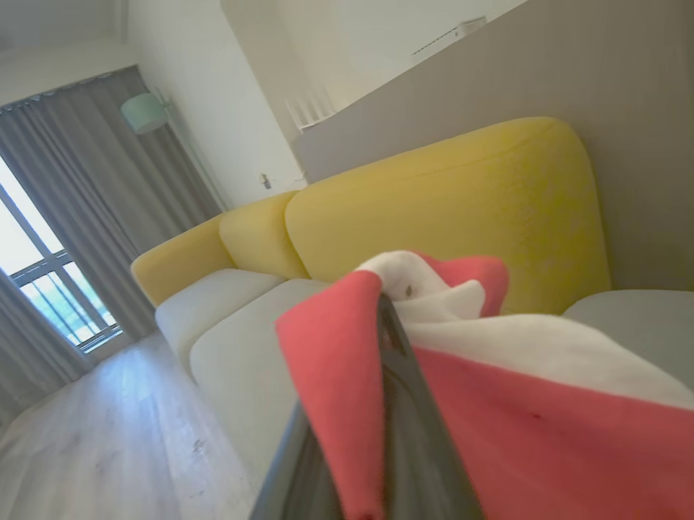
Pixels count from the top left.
So how far away from us is point 103,263 in this picture?
3.03 m

Need the camera-distance difference: point 135,41 minus point 175,34.
0.66 m

Which is at a greater distance from the camera, point 547,171 or point 17,58?
Point 17,58

